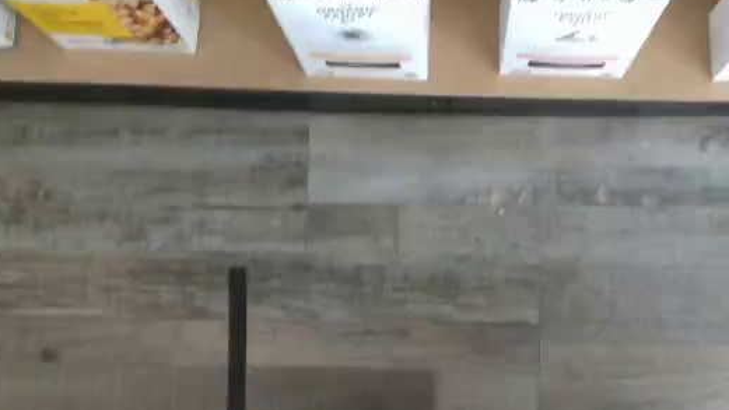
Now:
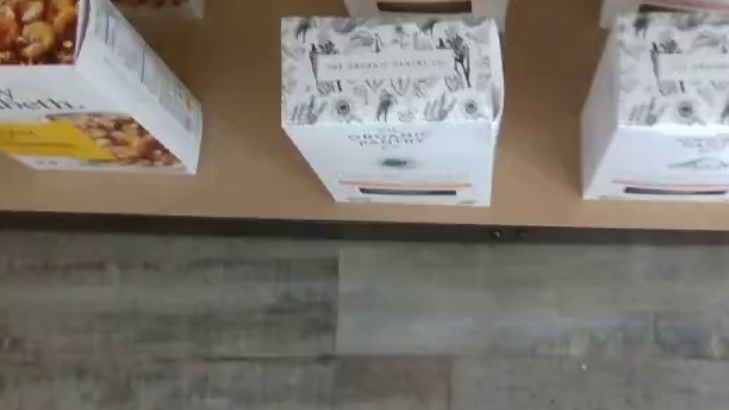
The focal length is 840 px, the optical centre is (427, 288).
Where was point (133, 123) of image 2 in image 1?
[152, 4]
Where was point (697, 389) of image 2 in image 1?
[587, 228]
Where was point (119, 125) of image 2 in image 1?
[142, 5]
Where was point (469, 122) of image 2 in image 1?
out of view
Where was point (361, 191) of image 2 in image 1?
[327, 63]
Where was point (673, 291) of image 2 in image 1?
[571, 153]
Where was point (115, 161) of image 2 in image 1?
[132, 39]
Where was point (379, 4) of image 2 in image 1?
out of view
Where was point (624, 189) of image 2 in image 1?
[527, 63]
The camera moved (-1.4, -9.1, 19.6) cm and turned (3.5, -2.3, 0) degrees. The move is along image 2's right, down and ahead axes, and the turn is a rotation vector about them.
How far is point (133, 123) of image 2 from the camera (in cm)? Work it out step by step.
Same point in image 1: (152, 4)
Lens distortion: small
Corrected for the turn = (152, 4) rotated by (-3.5, 2.3, 0) degrees = (194, 63)
Disparity in x = 194 - 133 = 61 px
Pixels from centre = 194 - 427 = -233 px
Depth = (focal length × move right - pixels from centre × move ahead) / disparity = (840 × (-1.4) - (-233) × 19.6) / 61 = (-1176 - (-4566.8)) / 61 = 3390.8 / 61 = 55.6 cm
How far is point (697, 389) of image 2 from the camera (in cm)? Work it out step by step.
Same point in image 1: (587, 228)
Lens distortion: small
Corrected for the turn = (587, 228) rotated by (-3.5, 2.3, 0) degrees = (622, 279)
Disparity in y = 279 - 389 = -110 px
Pixels from centre = 279 - 288 = -9 px
Depth = (focal length × move down - pixels from centre × move ahead) / disparity = (840 × (-9.1) - (-9) × 19.6) / (-110) = (-7644 - (-176.4)) / (-110) = -7467.6 / (-110) = 67.9 cm
